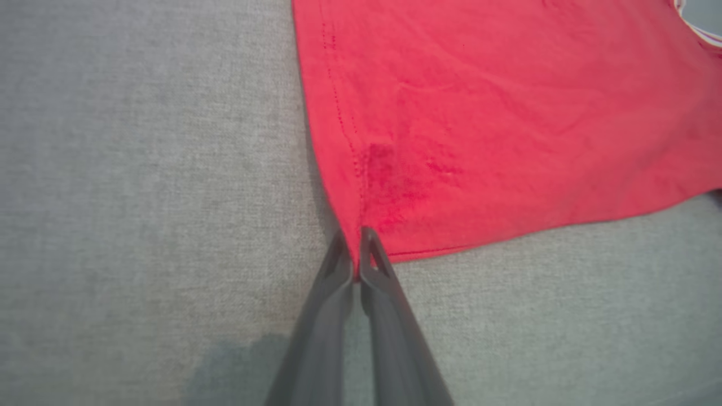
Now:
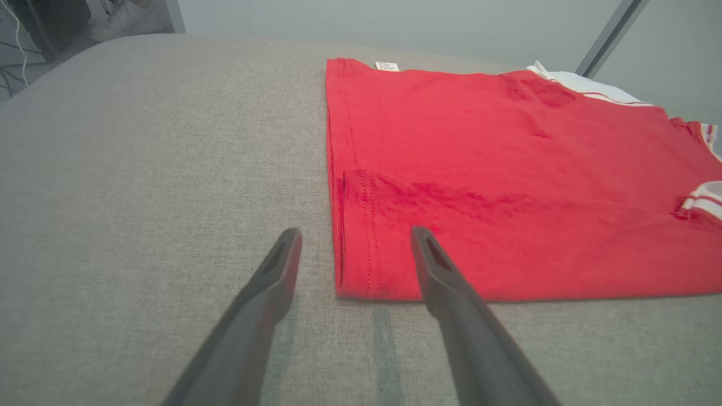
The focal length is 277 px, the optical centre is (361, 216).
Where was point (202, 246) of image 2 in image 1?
[100, 97]
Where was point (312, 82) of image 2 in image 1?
out of view
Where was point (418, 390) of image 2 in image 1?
[410, 277]
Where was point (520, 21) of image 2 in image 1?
out of view
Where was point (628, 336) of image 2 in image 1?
[628, 224]
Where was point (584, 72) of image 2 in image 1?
out of view
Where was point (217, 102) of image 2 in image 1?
out of view
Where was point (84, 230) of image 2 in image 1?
out of view
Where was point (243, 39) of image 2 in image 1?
out of view
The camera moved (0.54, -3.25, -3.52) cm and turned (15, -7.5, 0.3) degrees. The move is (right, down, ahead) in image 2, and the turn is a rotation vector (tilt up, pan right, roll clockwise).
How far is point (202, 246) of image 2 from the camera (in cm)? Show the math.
Match in image 1: (100, 97)
Lens distortion: too large to triangulate
Estimated depth ~ 15.3 cm
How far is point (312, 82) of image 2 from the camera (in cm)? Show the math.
Match in image 1: out of view, so can't triangulate
Estimated depth ~ 26.9 cm
